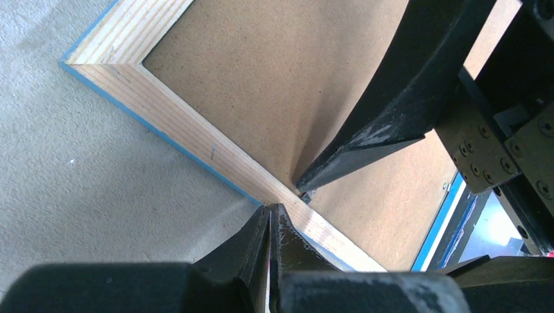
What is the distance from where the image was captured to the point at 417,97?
108 mm

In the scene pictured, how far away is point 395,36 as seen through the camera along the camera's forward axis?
0.101 meters

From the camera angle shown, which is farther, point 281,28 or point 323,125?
point 323,125

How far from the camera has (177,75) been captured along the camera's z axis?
0.118 m

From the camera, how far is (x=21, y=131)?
0.325ft

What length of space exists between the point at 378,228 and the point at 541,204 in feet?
0.435

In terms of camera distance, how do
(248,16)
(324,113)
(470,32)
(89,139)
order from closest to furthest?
(470,32), (89,139), (248,16), (324,113)

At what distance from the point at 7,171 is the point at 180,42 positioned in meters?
0.072

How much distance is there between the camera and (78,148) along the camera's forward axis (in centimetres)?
11.0

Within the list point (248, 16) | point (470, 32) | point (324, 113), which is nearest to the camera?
point (470, 32)

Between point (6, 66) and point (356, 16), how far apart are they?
15.9cm

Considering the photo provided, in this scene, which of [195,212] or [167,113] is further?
[195,212]

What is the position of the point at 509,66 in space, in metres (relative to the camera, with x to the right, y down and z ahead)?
(0.083, -0.032, 0.103)

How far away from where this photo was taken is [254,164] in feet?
0.477

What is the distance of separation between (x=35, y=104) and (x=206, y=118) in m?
0.057

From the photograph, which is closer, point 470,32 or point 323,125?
point 470,32

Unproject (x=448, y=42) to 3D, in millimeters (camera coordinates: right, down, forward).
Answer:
(50, -33, 84)

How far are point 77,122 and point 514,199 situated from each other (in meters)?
0.175

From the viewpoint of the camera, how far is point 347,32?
6.69 inches

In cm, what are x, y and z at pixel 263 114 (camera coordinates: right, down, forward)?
(-0.7, -2.1, 14.7)

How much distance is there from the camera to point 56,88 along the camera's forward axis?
0.102 metres

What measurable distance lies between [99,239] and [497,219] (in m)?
0.582

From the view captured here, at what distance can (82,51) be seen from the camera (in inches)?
3.85
